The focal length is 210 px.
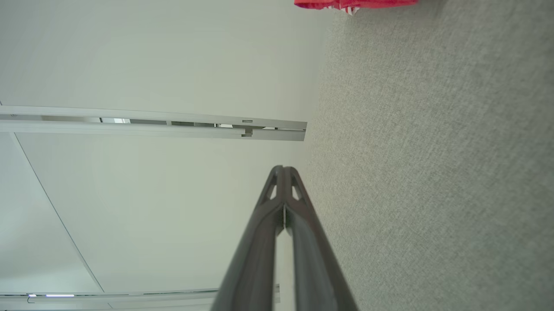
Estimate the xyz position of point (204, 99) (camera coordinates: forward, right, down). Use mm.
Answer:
(685, -234, -182)

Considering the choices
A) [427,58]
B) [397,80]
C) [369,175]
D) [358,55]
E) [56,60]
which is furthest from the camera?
[56,60]

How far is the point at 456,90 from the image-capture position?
12.6cm

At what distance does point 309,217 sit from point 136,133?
2.534 feet

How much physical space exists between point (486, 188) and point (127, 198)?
976mm

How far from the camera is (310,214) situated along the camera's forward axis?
2.95 inches

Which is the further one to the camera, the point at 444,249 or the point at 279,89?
the point at 279,89

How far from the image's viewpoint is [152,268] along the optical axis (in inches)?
39.93

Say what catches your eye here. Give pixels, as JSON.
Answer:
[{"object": "garment", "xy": [354, 3]}]

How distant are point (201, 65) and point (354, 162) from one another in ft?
1.902

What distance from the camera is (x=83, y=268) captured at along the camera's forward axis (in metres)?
0.965

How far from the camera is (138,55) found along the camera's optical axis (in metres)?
0.595

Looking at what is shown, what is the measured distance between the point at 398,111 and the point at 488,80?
6.4cm

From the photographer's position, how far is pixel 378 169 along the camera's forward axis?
0.193 meters

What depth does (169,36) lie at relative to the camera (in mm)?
586

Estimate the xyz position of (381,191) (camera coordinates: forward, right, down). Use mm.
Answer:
(187, 91, 31)

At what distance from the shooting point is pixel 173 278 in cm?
107.3

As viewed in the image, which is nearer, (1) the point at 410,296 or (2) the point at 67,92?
(1) the point at 410,296
